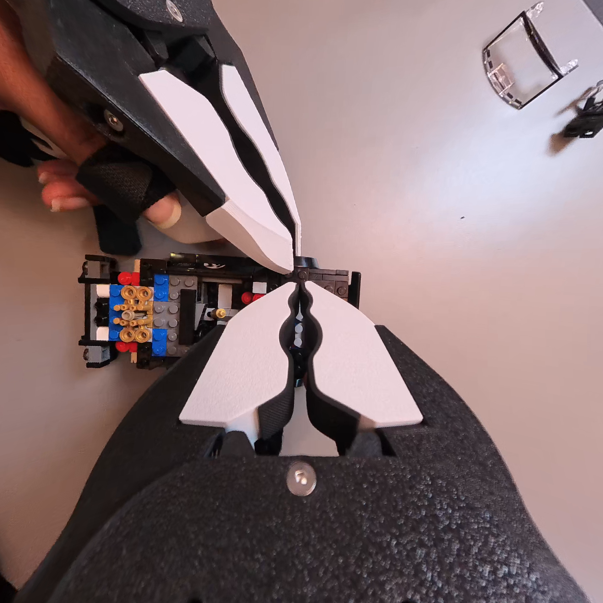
depth from camera for the spot at (154,272)
Options: 27.5 cm | 7.6 cm | 14.5 cm
14.5 cm
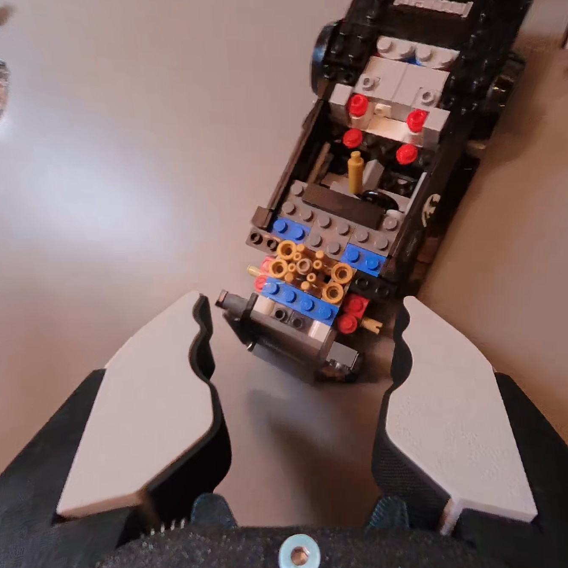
depth from camera for the spot at (5,475)
Options: 4.0 cm | 6.2 cm | 2.5 cm
6.2 cm
